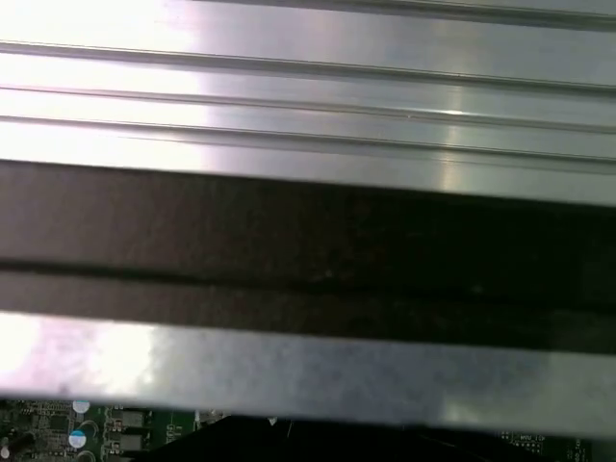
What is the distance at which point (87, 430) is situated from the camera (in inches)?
6.79

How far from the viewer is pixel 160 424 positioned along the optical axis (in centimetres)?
17.4

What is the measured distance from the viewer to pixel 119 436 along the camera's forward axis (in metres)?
0.17

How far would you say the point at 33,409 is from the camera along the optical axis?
0.17 m

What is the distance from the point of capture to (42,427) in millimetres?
175

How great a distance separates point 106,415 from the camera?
0.17 metres
